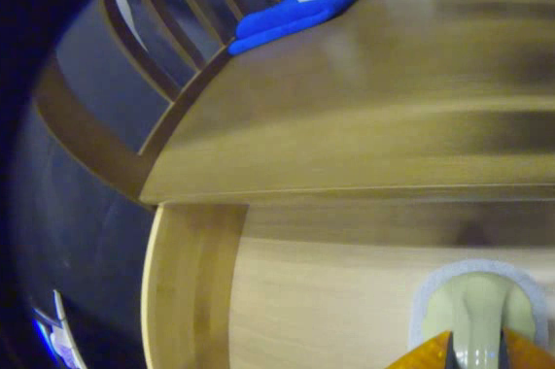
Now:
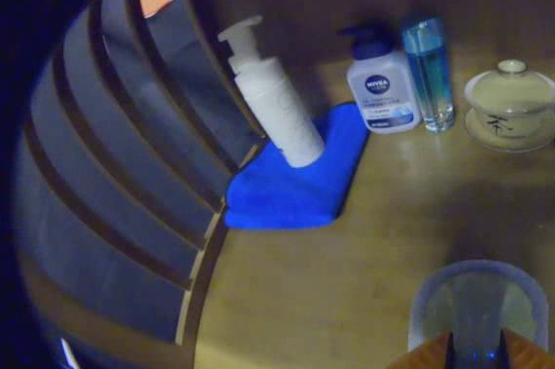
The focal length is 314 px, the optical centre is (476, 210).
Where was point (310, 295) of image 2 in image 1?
[292, 64]
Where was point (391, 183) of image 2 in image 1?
[392, 0]
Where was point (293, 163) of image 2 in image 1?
out of view
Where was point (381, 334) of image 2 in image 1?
[354, 66]
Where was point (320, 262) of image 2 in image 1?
[311, 43]
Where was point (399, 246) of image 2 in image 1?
[393, 17]
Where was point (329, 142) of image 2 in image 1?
out of view
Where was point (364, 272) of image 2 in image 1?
[353, 36]
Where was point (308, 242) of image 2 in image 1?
[305, 37]
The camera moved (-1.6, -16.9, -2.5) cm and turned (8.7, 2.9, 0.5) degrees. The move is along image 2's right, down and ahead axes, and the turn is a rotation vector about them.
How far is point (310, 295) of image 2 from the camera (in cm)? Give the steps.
In image 1: (292, 64)
Lens distortion: too large to triangulate
Depth ~ 20.8 cm
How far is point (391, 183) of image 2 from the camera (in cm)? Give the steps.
In image 1: (392, 0)
Lens distortion: too large to triangulate
Depth ~ 27.2 cm
